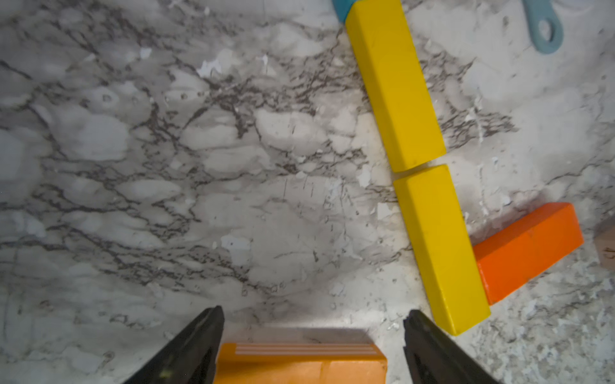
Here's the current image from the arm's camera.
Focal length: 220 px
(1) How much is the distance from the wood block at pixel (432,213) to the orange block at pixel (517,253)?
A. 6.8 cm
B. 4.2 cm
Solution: A
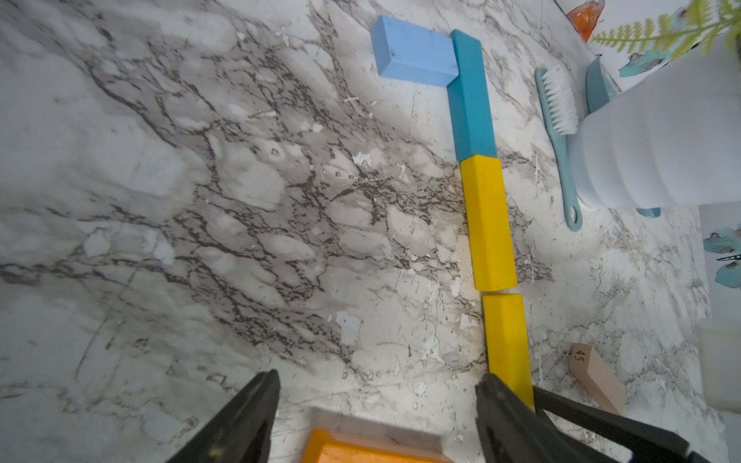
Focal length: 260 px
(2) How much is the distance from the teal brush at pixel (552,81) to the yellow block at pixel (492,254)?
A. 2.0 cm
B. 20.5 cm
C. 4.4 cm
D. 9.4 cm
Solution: B
